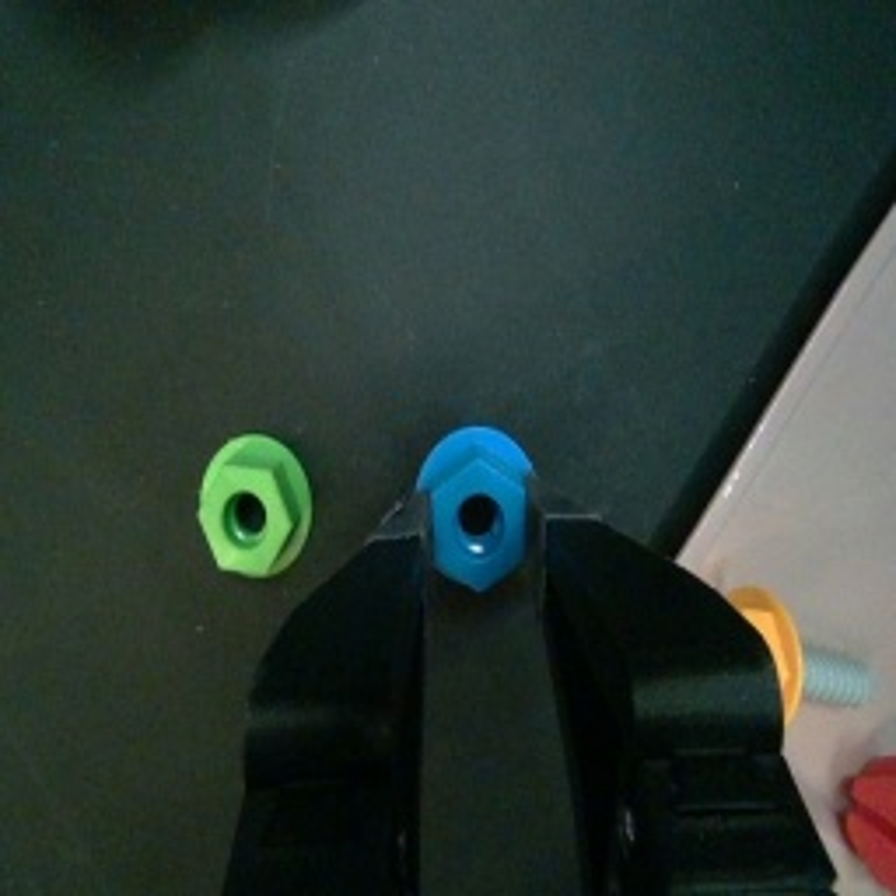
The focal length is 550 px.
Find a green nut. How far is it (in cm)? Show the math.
Location: (253, 516)
Edge pixels: (201, 505), (309, 505)
Span in the image = 309 - 201 = 108 px
Physical span ≈ 3.1 cm
Depth = focal length * physical span / span in the image = 550 * 3.1 / 108 = 15.8 cm
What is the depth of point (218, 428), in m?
0.17
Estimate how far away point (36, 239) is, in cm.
16.4
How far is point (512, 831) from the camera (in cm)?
18.3
